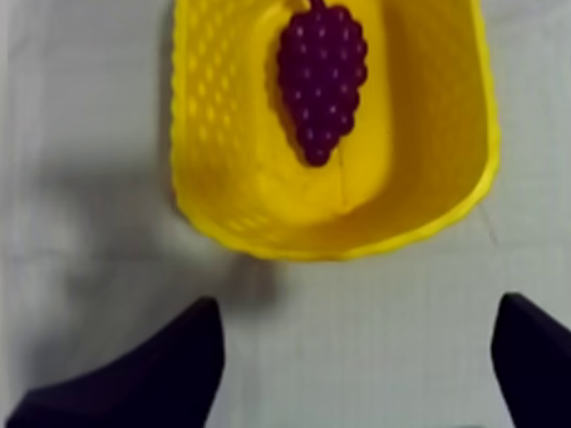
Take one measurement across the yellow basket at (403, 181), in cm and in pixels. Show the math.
True size ≈ 18.5 cm
Edge pixels: (173, 107), (495, 107)
Apparent size = 495 - 173 = 322 px
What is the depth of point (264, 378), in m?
0.362
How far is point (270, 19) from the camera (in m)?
0.367
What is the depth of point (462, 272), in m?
0.367
